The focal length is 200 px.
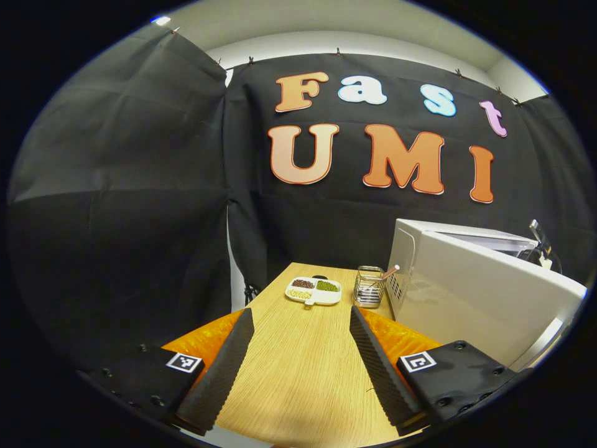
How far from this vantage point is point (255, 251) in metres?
1.027

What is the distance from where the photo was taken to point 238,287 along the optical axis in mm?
1068

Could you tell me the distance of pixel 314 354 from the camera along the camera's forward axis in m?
0.283

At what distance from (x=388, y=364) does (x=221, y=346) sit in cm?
8.8

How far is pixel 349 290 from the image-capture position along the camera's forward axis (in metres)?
0.583

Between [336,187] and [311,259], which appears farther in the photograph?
[311,259]

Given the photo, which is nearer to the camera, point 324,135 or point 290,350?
point 290,350

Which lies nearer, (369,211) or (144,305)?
(144,305)

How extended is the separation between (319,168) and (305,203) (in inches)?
7.05

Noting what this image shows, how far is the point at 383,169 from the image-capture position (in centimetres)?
72.9

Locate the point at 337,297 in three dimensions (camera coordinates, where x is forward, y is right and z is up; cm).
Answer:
(51.0, 10.8, -23.0)

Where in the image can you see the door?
(485, 308)

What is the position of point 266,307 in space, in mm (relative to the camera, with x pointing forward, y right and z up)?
(441, -78, -229)

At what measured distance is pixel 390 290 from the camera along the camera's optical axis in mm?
477

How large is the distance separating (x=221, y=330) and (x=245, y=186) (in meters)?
0.930

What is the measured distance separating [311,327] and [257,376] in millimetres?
183

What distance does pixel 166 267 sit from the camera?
591 mm

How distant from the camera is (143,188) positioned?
495 mm
